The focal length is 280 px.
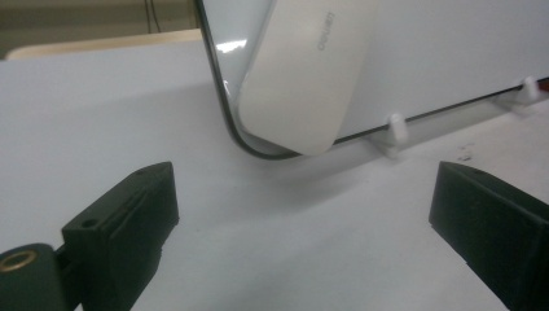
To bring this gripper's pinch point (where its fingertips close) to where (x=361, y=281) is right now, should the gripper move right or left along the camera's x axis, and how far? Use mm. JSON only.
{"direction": "right", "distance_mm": 38}

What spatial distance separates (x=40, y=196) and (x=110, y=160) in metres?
0.046

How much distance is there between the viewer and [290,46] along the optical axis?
15.5 centimetres

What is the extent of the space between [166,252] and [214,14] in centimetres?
13.5

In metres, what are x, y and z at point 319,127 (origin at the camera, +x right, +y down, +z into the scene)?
(0.026, -0.017, 0.167)

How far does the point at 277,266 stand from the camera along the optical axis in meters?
0.157

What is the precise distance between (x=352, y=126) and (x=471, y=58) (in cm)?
13.6

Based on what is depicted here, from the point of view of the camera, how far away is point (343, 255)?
6.45 inches

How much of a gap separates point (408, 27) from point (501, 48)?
117 millimetres

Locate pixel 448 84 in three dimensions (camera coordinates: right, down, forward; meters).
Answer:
(0.144, -0.059, 0.231)

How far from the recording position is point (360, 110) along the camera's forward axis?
0.199 m

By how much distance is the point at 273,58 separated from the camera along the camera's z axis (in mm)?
154

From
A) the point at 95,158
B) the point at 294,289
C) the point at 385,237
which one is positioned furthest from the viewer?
the point at 95,158

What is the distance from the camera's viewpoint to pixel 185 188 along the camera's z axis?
189mm

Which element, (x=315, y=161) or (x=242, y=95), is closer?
(x=242, y=95)

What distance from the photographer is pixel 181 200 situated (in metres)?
0.182

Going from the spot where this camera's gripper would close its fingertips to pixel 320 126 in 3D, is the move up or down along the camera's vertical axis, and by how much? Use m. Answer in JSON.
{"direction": "up", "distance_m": 0.025}

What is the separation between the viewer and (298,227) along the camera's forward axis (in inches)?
6.88

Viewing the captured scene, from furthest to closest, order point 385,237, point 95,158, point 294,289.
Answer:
1. point 95,158
2. point 385,237
3. point 294,289

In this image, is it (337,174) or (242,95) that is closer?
(242,95)

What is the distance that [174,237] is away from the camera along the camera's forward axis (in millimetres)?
165

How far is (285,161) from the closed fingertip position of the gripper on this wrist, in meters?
0.098

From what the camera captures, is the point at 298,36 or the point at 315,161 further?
the point at 315,161

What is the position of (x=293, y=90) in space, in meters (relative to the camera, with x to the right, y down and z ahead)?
(0.010, -0.037, 0.159)

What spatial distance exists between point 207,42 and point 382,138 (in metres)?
0.145

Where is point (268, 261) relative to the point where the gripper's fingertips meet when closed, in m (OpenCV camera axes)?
(-0.013, 0.052, 0.045)

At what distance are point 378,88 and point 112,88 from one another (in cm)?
24.4
